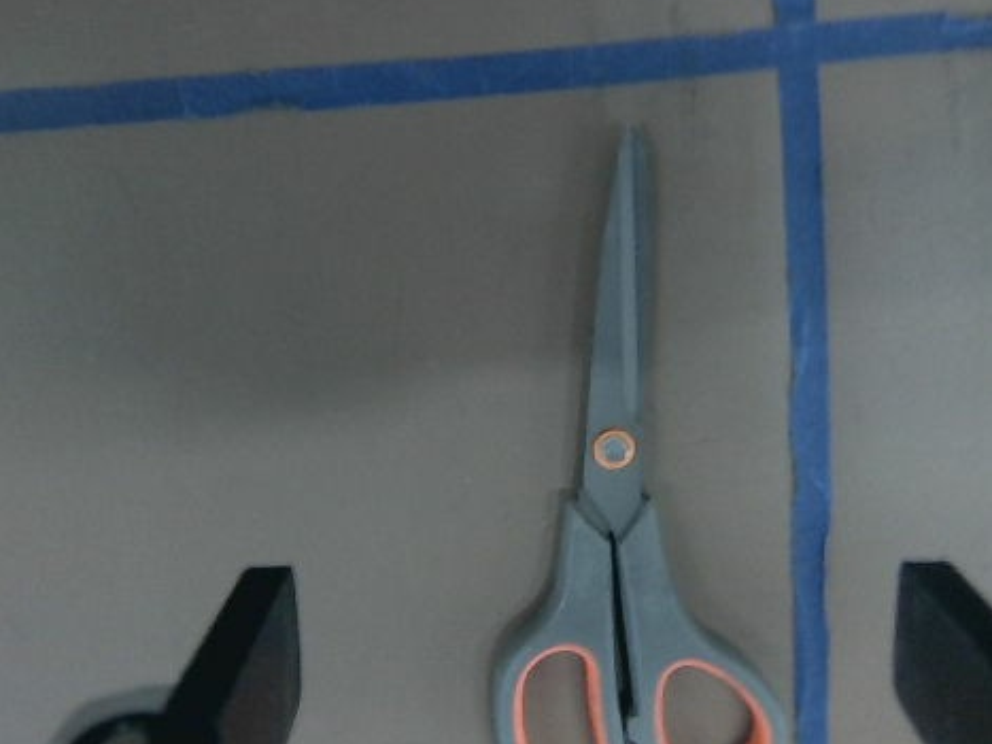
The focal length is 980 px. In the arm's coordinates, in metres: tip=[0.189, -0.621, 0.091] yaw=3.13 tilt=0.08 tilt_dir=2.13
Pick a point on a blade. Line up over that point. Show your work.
Blade: at (614, 485)
Where the gripper would land: (545, 466)
Error right in the picture ≈ 0.017 m
Error up in the picture ≈ -0.003 m
Picture right, in the arm's axes = (cos(yaw), sin(yaw)) = (cos(3.13), sin(3.13)) = (-1.000, 0.012)
Picture up, in the arm's axes = (-sin(yaw), cos(yaw)) = (-0.012, -1.000)
Move = error right · picture right + error up · picture up = 0.017 · (-1.000, 0.012) + (-0.003) · (-0.012, -1.000) = (-0.017, 0.003) m
Target = tip + move = (0.189, -0.621) + (-0.017, 0.003) = (0.172, -0.618) m
Distance to move = √((-0.017)² + 0.003²) = 0.017 m
Lined up before moving (within 0.02 m)? 0.017 < 0.02, so yes
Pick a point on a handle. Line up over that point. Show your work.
Handle: at (665, 645)
Where the gripper would land: (545, 466)
Error right in the picture ≈ 0.031 m
Error up in the picture ≈ -0.047 m
Picture right, in the arm's axes = (cos(yaw), sin(yaw)) = (cos(3.13), sin(3.13)) = (-1.000, 0.012)
Picture up, in the arm's axes = (-sin(yaw), cos(yaw)) = (-0.012, -1.000)
Move = error right · picture right + error up · picture up = 0.031 · (-1.000, 0.012) + (-0.047) · (-0.012, -1.000) = (-0.030, 0.047) m
Target = tip + move = (0.189, -0.621) + (-0.030, 0.047) = (0.159, -0.574) m
Distance to move = √((-0.030)² + 0.047²) = 0.056 m
Lined up before moving (within 0.02 m)? 0.056 ≥ 0.02, so no
